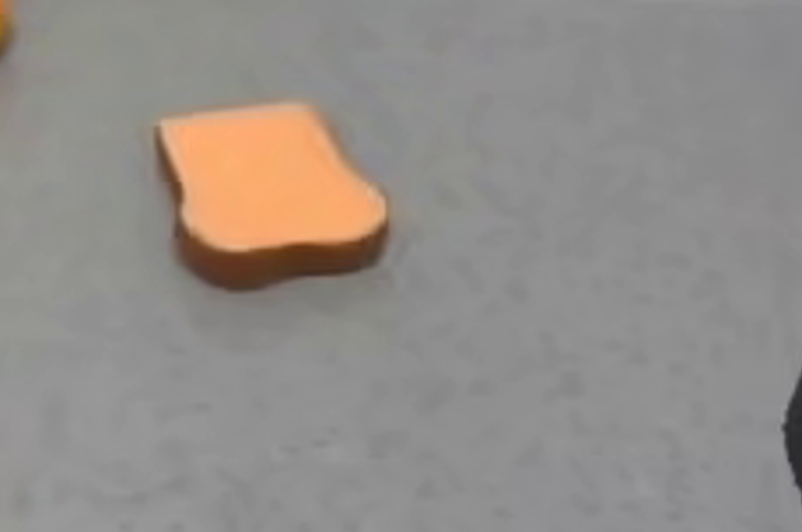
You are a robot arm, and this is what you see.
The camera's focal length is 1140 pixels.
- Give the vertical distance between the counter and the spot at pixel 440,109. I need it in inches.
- 0.0 in.
